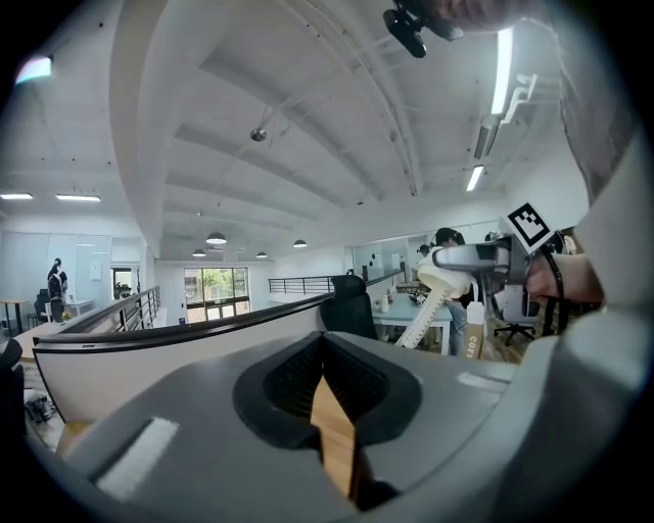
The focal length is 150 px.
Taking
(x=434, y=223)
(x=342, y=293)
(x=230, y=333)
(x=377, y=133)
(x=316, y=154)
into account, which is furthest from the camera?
(x=434, y=223)

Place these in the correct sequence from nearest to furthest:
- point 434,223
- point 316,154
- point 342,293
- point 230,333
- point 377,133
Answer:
point 230,333, point 342,293, point 377,133, point 316,154, point 434,223

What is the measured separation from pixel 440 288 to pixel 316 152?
381.7 cm

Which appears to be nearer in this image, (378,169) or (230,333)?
(230,333)

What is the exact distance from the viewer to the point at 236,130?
2126 mm

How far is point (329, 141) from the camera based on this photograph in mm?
2680

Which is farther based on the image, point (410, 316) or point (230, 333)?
point (410, 316)

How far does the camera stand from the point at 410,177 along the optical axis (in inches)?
137.87

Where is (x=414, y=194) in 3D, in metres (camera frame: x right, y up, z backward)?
(3.134, 2.173, -4.526)

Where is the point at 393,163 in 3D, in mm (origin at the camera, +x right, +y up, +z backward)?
(1850, 2431, -3363)

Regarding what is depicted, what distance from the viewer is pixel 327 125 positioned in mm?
2268

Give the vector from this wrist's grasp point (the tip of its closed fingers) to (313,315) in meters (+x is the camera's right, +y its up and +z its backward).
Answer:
(-0.060, -0.296, -0.806)

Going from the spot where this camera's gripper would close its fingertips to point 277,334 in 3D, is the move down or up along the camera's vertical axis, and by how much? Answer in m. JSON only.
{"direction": "down", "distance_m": 0.321}

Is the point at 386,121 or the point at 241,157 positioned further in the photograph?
the point at 241,157

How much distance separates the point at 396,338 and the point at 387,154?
152.65 inches

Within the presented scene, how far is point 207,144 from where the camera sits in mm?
2146

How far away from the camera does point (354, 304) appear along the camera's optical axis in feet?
3.697

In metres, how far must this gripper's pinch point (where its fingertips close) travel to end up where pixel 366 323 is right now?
1.162

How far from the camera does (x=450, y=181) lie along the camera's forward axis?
367.0cm

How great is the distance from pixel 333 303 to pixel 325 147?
2.951 metres

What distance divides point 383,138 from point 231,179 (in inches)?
150.20

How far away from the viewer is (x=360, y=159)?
3.304 m

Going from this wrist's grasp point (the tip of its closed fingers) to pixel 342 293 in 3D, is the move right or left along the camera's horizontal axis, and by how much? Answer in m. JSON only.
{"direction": "right", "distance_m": 0.137}

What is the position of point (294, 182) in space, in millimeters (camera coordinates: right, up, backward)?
(-749, 2141, -4015)

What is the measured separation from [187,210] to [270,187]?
2.921 metres

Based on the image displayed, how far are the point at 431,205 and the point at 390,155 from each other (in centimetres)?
255.6

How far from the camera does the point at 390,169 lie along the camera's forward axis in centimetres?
360.7
